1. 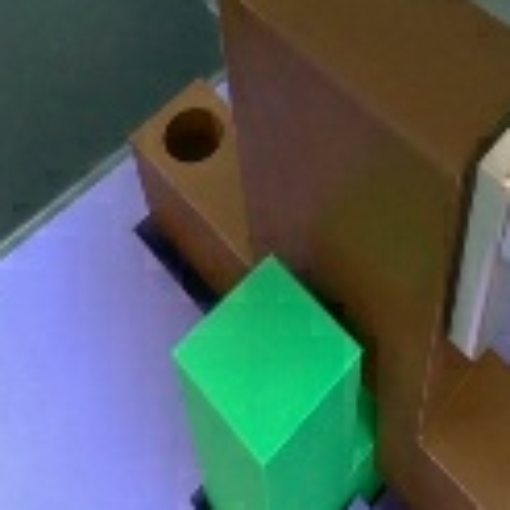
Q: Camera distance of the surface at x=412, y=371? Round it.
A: 6 in.
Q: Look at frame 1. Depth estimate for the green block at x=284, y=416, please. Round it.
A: 5 in.
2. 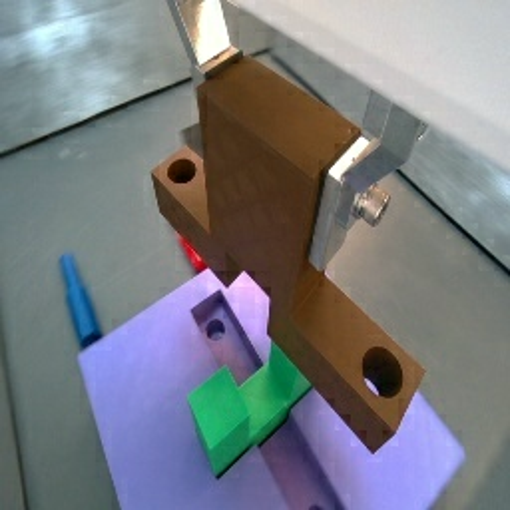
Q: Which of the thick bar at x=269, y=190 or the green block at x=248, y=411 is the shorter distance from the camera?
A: The thick bar.
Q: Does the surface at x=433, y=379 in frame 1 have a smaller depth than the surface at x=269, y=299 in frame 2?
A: Yes.
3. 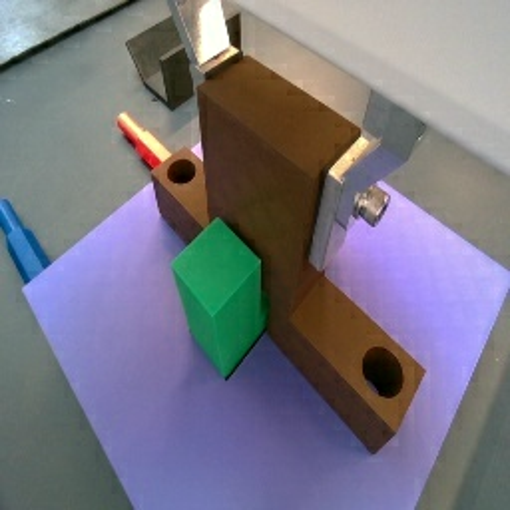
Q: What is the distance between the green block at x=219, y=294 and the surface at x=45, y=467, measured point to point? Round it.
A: 7 in.
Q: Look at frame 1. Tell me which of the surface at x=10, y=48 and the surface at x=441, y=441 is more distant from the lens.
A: The surface at x=10, y=48.
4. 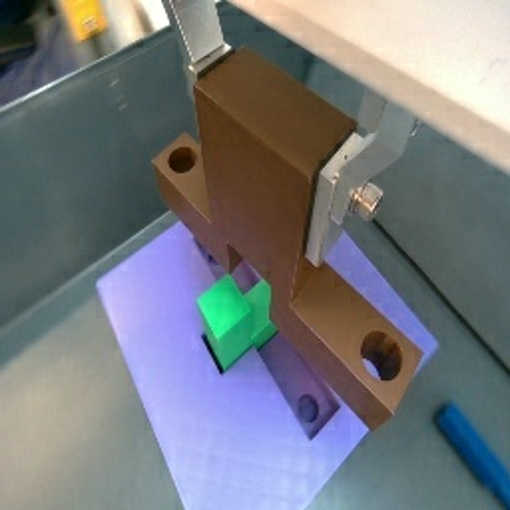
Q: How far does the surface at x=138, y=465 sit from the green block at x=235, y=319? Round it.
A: 6 in.
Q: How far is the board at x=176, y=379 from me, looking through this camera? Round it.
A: 10 in.
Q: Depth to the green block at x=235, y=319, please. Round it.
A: 9 in.
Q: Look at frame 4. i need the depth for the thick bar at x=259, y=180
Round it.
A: 5 in.
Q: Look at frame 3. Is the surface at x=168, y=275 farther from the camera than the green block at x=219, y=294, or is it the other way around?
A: The surface at x=168, y=275.
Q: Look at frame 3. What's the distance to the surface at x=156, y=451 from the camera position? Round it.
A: 6 in.
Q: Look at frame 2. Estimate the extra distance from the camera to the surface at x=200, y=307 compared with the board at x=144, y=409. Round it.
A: 2 in.
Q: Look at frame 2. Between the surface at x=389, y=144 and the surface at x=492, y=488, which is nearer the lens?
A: The surface at x=389, y=144.
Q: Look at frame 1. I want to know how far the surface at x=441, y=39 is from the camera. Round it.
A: 5 in.
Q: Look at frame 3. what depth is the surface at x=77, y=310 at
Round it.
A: 8 in.
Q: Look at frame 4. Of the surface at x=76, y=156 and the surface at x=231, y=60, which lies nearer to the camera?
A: The surface at x=231, y=60.
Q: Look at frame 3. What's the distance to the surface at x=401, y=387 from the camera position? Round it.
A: 6 in.
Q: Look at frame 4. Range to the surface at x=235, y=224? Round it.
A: 6 in.
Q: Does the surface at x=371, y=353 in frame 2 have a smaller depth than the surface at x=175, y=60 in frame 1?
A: Yes.
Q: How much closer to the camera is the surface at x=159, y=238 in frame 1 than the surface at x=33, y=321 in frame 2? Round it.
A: 4 in.
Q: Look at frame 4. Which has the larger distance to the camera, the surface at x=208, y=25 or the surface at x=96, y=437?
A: The surface at x=96, y=437.
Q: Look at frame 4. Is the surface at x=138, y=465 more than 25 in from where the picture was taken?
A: No.
